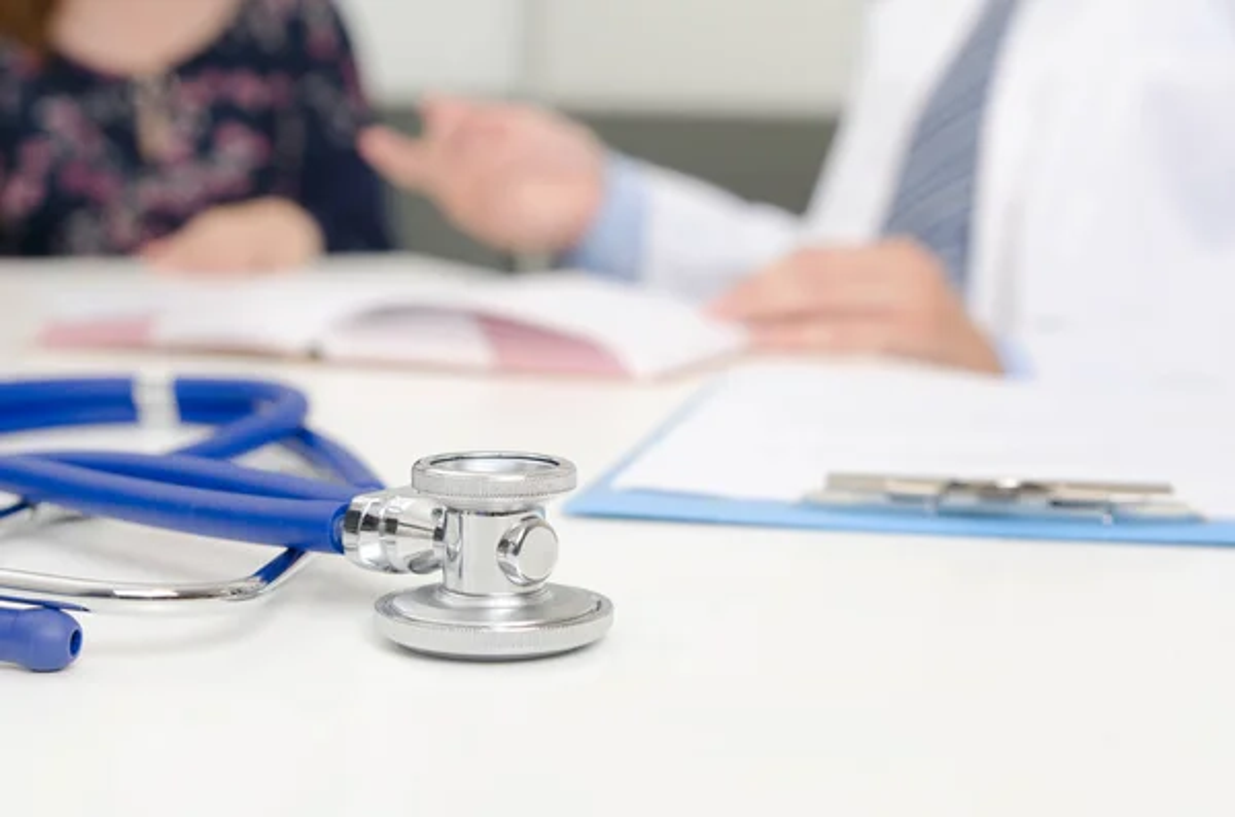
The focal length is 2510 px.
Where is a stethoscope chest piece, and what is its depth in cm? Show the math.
Location: (484, 560)
Edges: (418, 464), (546, 655)
Size in pixels = sqrt((546 - 418)^2 + (655 - 464)^2) = 230 px
Actual size ≈ 4.8 cm
Depth = focal length * actual size / size in pixels = 2510 * 4.8 / 230 = 52.4 cm
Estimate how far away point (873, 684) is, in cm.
51.8
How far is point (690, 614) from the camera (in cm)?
54.9
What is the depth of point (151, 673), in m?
0.514
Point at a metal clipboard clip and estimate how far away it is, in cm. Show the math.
Location: (1005, 499)
Edges: (807, 494), (1203, 519)
Size in pixels = sqrt((1203 - 807)^2 + (519 - 494)^2) = 397 px
Actual size ≈ 9.6 cm
Depth = focal length * actual size / size in pixels = 2510 * 9.6 / 397 = 60.7 cm
